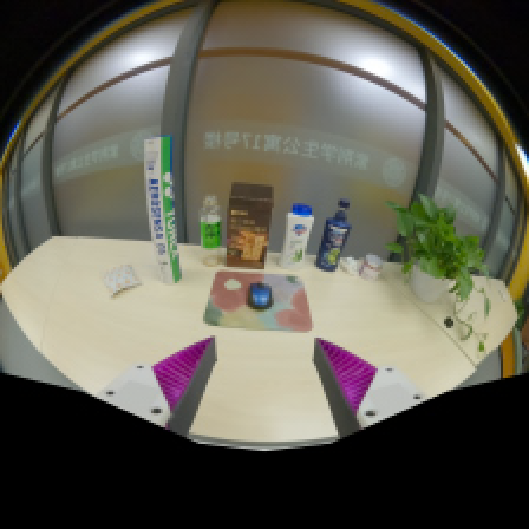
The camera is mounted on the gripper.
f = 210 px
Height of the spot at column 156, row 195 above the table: 25 cm
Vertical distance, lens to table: 38 cm
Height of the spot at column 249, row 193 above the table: 23 cm
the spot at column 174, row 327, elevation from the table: 0 cm
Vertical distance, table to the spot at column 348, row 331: 0 cm
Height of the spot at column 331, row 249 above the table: 9 cm
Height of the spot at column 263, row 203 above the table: 21 cm
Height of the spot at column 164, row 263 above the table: 7 cm
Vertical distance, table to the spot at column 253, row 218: 17 cm
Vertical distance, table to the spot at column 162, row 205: 23 cm
